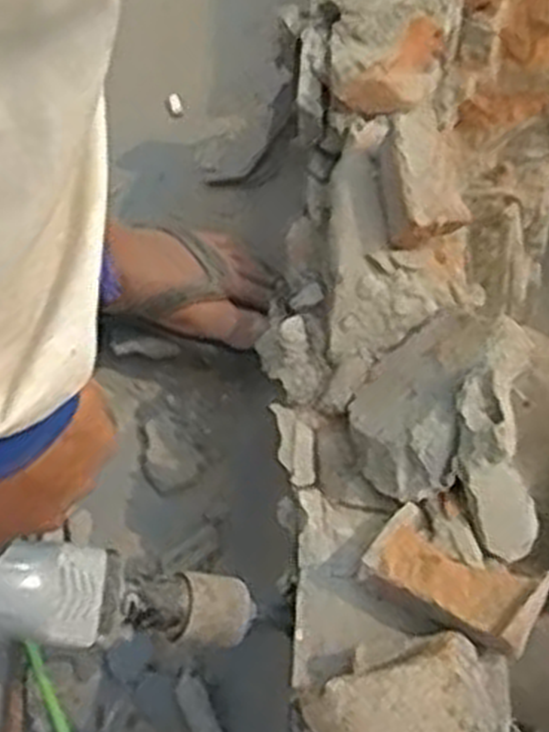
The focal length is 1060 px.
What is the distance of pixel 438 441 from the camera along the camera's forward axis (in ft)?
2.060

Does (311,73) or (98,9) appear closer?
(98,9)

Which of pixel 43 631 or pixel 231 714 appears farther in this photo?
pixel 231 714

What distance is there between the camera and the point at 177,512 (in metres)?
0.824

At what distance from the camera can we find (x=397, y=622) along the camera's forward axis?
60.4cm

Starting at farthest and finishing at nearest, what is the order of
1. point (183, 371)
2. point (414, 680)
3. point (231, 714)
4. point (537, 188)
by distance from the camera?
point (537, 188), point (183, 371), point (231, 714), point (414, 680)

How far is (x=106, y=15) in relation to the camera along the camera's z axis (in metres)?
0.275

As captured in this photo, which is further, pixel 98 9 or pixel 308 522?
pixel 308 522

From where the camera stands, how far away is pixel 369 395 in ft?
2.281

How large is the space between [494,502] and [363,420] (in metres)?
0.099

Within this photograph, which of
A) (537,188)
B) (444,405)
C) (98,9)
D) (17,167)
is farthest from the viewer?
(537,188)

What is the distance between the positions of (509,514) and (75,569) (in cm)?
25.5

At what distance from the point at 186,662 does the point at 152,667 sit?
0.027 meters

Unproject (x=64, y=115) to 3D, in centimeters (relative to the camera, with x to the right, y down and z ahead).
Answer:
(-5.7, -6.8, 28.9)

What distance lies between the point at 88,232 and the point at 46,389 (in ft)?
0.174

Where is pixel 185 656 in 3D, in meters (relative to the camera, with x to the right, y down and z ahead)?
(-0.063, 0.206, 0.747)

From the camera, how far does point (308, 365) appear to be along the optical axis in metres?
0.739

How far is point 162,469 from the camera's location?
0.835 metres

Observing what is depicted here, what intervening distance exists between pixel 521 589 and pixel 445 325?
0.195 m

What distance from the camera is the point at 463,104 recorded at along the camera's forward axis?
0.949m

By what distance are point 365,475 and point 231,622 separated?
12.7 cm

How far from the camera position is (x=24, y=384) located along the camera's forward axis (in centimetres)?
34.5

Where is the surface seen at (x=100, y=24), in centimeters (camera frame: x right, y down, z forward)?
(-4.5, -8.8, 27.6)
